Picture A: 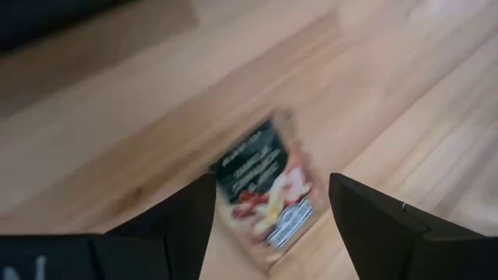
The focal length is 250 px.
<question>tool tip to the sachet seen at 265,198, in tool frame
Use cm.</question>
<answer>0.3 cm to the left, 1.9 cm down and 1.9 cm forward from the fingertips.</answer>
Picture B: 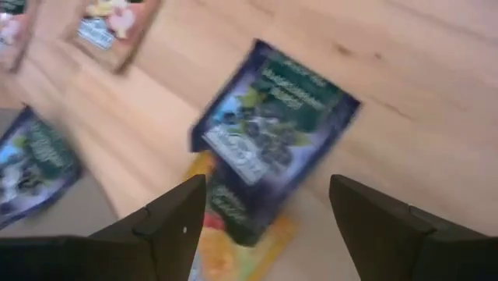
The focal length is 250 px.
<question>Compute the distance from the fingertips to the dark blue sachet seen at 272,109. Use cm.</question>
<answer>roughly 4.1 cm</answer>
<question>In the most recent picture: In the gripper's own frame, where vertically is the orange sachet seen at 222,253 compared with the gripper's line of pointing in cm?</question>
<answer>Offset is 4.3 cm down.</answer>
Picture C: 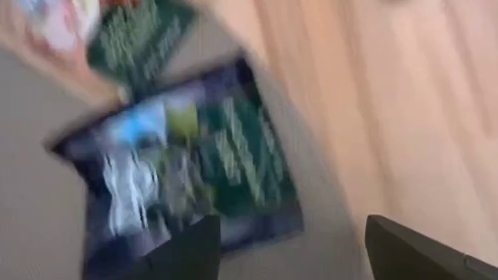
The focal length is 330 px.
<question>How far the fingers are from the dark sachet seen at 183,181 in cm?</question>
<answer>Around 4.4 cm, I'd say.</answer>
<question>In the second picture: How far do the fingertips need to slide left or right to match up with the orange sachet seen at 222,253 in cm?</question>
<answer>It's 2.3 cm to the left.</answer>
